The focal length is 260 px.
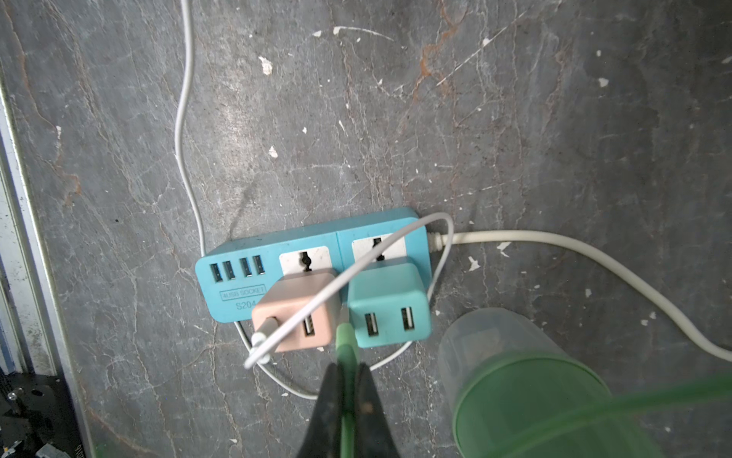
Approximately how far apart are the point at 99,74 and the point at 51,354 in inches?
9.57

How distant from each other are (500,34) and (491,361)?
0.599ft

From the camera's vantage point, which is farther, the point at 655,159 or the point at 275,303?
the point at 655,159

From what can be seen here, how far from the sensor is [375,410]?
0.069 meters

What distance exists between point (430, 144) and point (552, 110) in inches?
3.10

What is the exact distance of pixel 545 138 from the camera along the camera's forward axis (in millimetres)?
169

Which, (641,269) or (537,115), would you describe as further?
(641,269)

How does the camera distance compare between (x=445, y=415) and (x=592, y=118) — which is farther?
(x=445, y=415)

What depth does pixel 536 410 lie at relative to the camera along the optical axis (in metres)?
0.120

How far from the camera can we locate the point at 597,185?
17.4 cm

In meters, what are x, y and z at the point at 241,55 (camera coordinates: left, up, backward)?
(0.073, 0.107, -0.168)

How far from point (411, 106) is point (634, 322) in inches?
9.04

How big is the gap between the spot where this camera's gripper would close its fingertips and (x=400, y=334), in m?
0.038

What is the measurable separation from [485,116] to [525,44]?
0.141 ft

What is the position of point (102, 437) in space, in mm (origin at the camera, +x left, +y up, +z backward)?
(256, -199, -262)

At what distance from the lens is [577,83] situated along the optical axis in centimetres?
16.0

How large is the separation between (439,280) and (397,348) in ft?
0.215

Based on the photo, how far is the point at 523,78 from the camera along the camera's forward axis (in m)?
0.162

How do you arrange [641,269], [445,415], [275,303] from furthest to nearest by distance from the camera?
[445,415] → [641,269] → [275,303]

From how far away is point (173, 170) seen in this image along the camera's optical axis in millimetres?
189

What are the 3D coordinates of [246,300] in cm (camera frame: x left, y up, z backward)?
(7.4, -4.6, -17.8)

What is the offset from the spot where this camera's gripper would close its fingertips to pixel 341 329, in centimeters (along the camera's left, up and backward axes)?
(0.5, 1.4, -0.5)

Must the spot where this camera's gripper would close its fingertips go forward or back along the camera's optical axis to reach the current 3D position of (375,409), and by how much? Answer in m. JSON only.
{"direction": "back", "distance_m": 0.025}

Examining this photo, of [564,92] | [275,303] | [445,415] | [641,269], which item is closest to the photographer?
[275,303]

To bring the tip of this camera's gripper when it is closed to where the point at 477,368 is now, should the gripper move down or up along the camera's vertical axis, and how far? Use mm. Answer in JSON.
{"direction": "down", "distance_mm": 25}

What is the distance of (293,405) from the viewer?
23.7 cm

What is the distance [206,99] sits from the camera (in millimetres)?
176
